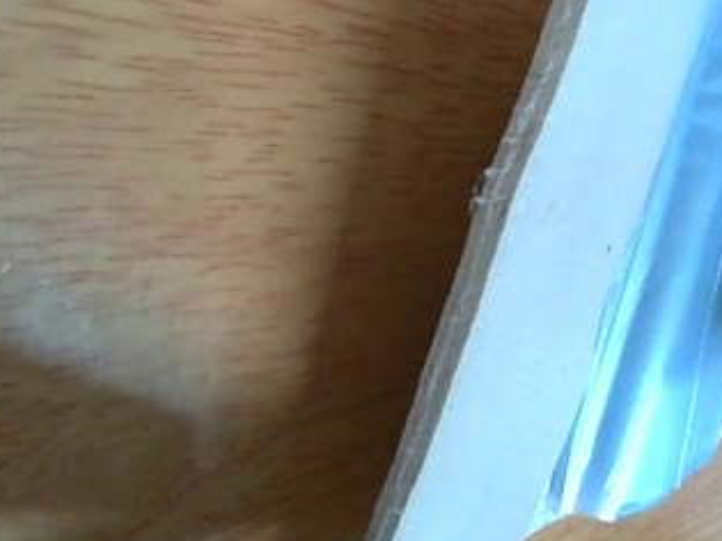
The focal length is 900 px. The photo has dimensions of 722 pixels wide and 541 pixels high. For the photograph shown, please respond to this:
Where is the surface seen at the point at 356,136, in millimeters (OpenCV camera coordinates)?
(-1, -14, 97)

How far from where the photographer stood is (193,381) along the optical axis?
89 millimetres

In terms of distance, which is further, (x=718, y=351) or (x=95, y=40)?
(x=718, y=351)

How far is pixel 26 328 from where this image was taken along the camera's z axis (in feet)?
0.237

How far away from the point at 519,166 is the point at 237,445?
0.045 metres

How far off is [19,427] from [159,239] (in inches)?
0.80

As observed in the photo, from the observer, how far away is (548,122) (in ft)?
0.346

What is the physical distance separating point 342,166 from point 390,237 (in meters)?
0.014

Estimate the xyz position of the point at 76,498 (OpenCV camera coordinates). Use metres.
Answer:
(-0.026, 0.021, 0.082)

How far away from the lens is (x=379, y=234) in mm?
105

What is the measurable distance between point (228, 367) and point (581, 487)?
89 millimetres

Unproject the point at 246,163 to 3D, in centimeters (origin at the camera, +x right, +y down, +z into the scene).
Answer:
(-1.1, -1.0, 8.5)

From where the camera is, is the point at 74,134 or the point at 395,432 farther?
the point at 395,432

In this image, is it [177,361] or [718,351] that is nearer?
[177,361]

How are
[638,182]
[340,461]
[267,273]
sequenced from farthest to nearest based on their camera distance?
1. [638,182]
2. [340,461]
3. [267,273]

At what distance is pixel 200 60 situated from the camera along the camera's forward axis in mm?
78

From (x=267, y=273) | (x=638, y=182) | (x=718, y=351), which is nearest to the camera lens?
(x=267, y=273)

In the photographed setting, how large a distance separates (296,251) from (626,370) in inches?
3.23

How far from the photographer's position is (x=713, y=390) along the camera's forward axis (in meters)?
0.177

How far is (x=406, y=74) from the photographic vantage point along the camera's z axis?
10.0cm

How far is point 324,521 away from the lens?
115 millimetres

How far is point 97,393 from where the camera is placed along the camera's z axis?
0.263ft

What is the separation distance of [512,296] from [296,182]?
0.035 meters
